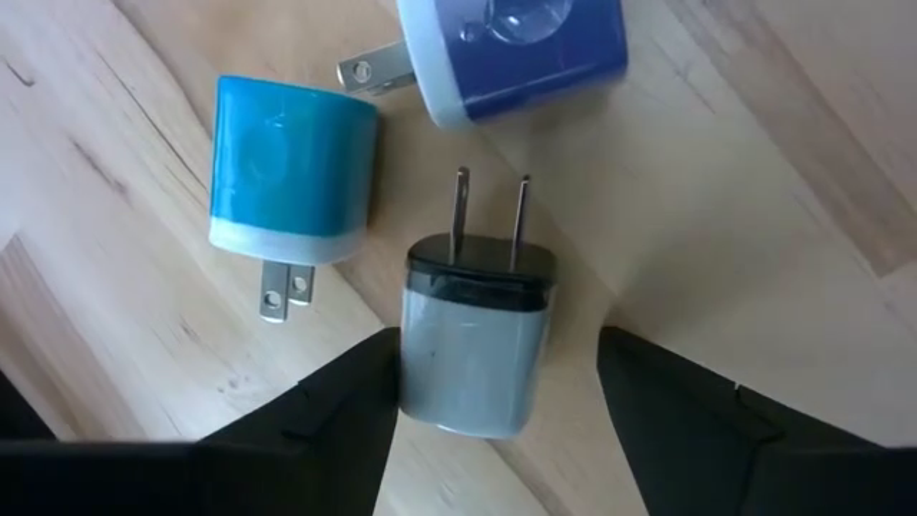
In the horizontal range covered by the grey plug adapter at 476,334 and the teal plug adapter at 294,171, is the teal plug adapter at 294,171 at the right or left end?
=> left
Hauling the grey plug adapter at 476,334 over to the teal plug adapter at 294,171, which side of the grey plug adapter at 476,334 is the trailing side, left or right?
=> right
Starting a slow downward pan at the top of the picture, which would a viewer see before the other: the grey plug adapter at 476,334 or the teal plug adapter at 294,171?
=> the teal plug adapter
